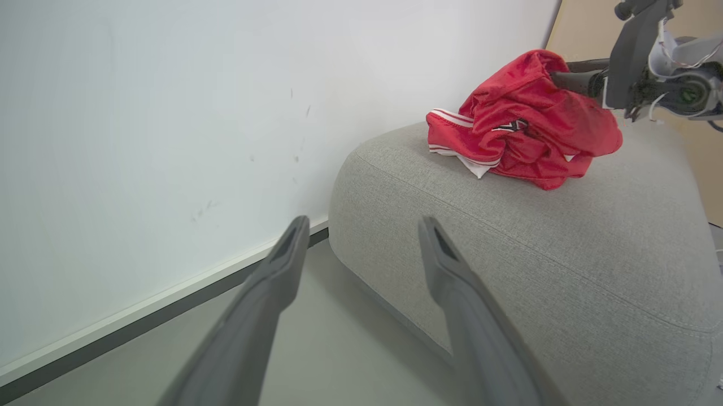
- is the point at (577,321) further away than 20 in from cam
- No.
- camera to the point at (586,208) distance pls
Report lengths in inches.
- About 13.6 in.
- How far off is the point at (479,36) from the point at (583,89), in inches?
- About 26.4 in.
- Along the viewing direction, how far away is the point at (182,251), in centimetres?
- About 48.0 cm.
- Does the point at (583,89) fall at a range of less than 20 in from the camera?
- Yes.
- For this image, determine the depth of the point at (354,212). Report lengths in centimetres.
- About 47.6 cm.
